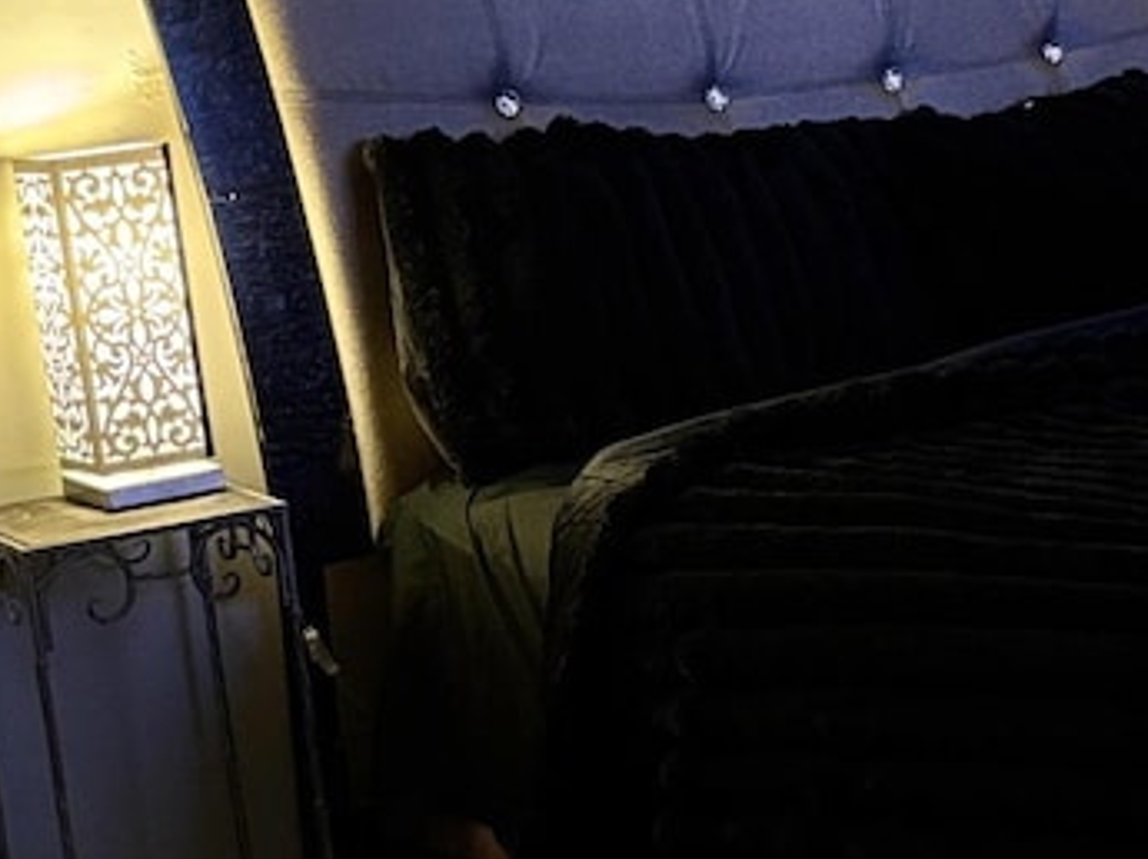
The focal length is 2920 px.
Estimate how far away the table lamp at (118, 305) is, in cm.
301.8
